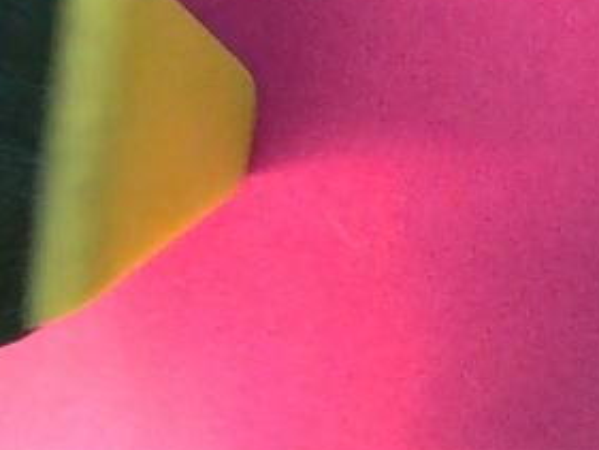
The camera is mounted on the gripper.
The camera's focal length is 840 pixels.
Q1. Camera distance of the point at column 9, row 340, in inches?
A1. About 3.1 in

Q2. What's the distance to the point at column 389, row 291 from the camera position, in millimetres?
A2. About 122 mm

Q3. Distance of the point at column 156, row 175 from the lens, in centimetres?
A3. About 8.9 cm

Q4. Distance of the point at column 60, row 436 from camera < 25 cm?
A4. Yes

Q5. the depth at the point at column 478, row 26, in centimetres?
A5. About 11.6 cm

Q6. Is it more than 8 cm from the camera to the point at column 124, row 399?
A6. Yes

